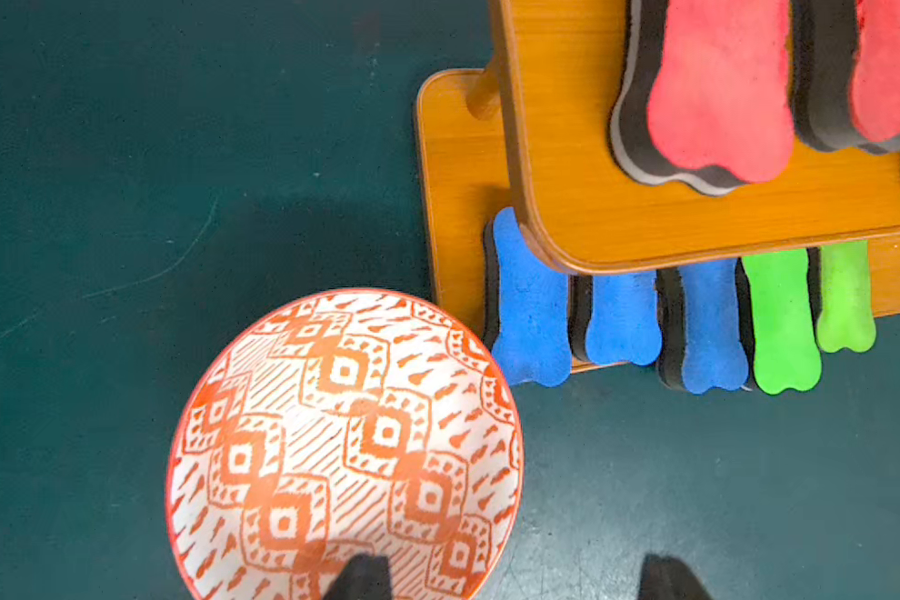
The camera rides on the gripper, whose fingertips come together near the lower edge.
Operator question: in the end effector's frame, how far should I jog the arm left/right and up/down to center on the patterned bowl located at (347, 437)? left 0.068 m, down 0.087 m
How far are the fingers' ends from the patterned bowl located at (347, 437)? 0.168 m
